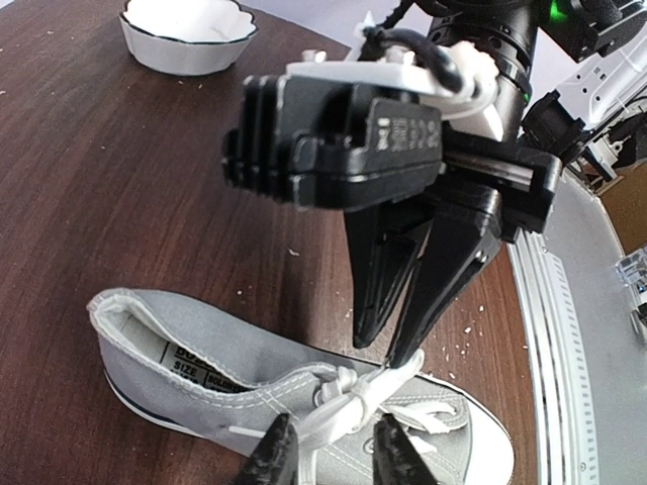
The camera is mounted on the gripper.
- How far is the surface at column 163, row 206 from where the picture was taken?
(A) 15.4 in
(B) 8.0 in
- B
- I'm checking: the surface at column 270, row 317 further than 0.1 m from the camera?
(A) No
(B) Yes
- B
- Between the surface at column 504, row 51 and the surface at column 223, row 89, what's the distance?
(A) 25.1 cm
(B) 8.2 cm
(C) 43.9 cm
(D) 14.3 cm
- A
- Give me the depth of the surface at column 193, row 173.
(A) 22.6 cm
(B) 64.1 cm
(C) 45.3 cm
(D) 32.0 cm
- A
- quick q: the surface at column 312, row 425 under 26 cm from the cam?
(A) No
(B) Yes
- B
